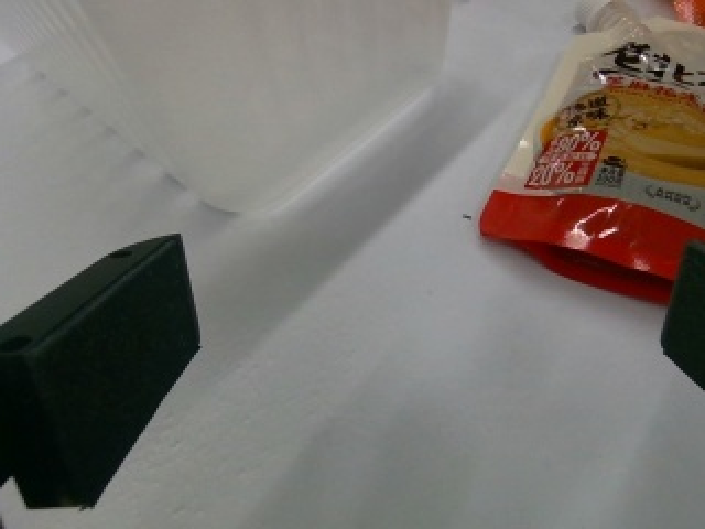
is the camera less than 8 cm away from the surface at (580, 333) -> nope
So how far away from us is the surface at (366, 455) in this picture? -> approximately 13.4 cm
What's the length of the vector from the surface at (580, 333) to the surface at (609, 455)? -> approximately 3.7 cm
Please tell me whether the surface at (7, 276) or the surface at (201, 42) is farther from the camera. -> the surface at (7, 276)
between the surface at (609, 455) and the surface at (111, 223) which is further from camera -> the surface at (111, 223)
